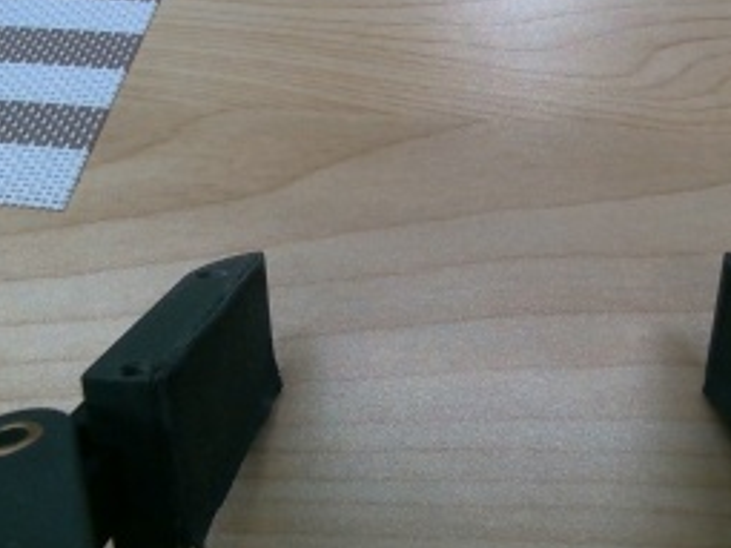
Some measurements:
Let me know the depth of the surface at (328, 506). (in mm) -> The camera is 97 mm from the surface at (328, 506).
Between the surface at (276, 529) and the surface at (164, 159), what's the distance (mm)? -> approx 77 mm
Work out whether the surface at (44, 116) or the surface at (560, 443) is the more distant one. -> My answer is the surface at (44, 116).
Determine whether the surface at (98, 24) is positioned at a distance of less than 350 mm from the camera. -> yep
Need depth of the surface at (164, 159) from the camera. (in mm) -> Maybe 133 mm.
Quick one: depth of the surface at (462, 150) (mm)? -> The camera is 126 mm from the surface at (462, 150).
